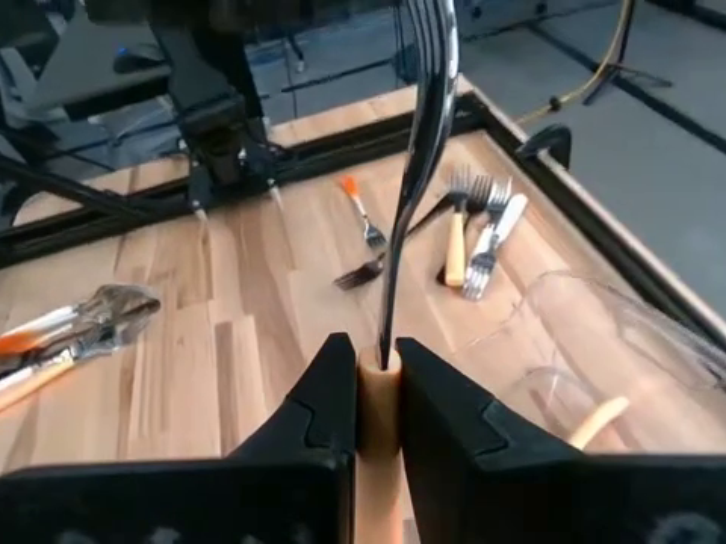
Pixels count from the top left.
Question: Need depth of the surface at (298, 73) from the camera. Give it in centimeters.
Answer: 302.3 centimeters

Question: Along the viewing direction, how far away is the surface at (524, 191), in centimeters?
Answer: 60.2 centimeters

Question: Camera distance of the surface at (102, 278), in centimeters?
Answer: 60.8 centimeters

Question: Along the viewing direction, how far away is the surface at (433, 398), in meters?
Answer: 0.075 meters

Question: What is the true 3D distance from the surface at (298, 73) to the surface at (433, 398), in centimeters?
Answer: 323.1 centimeters

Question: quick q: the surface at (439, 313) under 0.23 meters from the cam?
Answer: no

